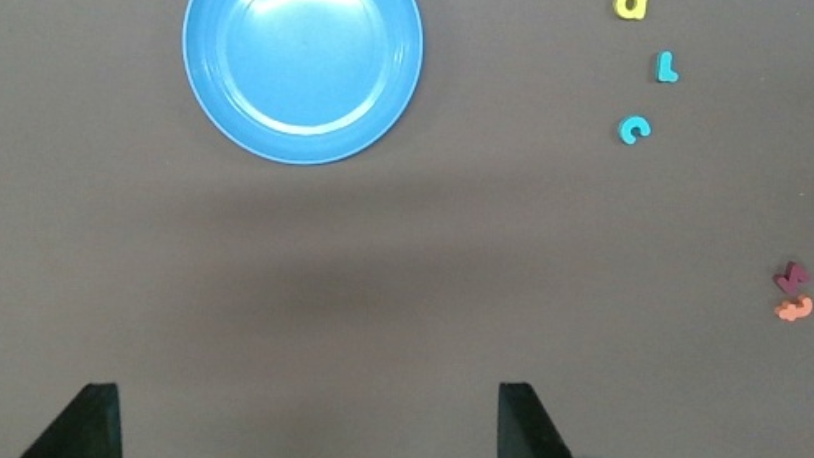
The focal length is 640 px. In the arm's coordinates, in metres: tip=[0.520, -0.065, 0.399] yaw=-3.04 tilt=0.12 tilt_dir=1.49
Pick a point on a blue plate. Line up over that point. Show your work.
Blue plate: at (304, 42)
Going straight down, the gripper lands at: (350, 133)
Offset right in the picture ≈ -0.037 m
Offset up in the picture ≈ 0.076 m
Picture right, in the arm's axes = (cos(yaw), sin(yaw)) = (cos(-3.04), sin(-3.04)) = (-0.995, -0.101)
Picture up, in the arm's axes = (-sin(yaw), cos(yaw)) = (0.101, -0.995)
Move = offset right × picture right + offset up × picture up = -0.037 × (-0.995, -0.101) + 0.076 × (0.101, -0.995) = (0.044, -0.072) m
New position = tip + move = (0.520, -0.065) + (0.044, -0.072) = (0.564, -0.137) m
Distance to move = √(0.044² + (-0.072)²) = 0.084 m
Already lined up (within 0.02 m)? 0.084 ≥ 0.02, so no
